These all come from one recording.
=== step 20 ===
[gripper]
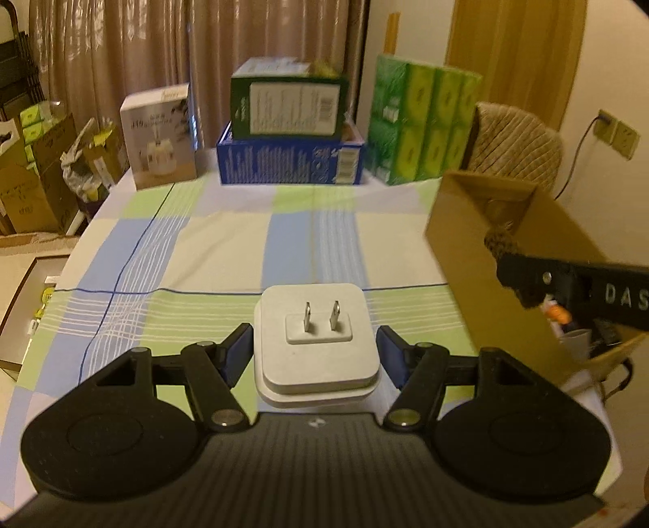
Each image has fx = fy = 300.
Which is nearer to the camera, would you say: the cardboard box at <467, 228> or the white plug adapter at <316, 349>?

The white plug adapter

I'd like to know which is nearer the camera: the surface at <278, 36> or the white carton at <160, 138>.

The white carton at <160, 138>

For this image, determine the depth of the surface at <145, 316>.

332 millimetres

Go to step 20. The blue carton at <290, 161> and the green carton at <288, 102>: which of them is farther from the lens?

The blue carton

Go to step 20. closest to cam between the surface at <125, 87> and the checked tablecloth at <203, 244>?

The checked tablecloth at <203, 244>

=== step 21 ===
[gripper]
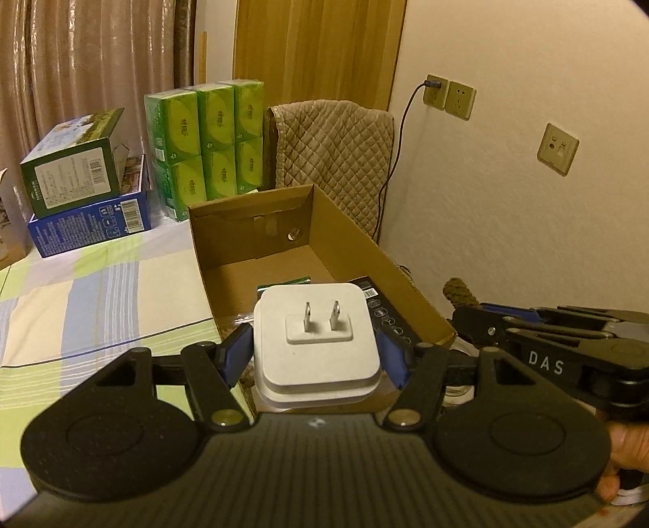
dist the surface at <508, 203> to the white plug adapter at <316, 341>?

694 millimetres

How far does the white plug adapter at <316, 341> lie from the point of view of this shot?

132 millimetres

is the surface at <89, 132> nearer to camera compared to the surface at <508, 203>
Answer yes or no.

Yes

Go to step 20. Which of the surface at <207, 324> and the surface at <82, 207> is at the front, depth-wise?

The surface at <207, 324>

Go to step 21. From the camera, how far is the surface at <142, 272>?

470 millimetres

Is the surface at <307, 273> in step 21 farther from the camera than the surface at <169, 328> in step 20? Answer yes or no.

Yes

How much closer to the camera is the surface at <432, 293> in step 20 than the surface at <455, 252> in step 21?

410 millimetres

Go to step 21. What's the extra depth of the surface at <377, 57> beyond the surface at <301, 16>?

168 millimetres

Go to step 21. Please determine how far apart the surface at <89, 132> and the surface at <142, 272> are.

306 millimetres

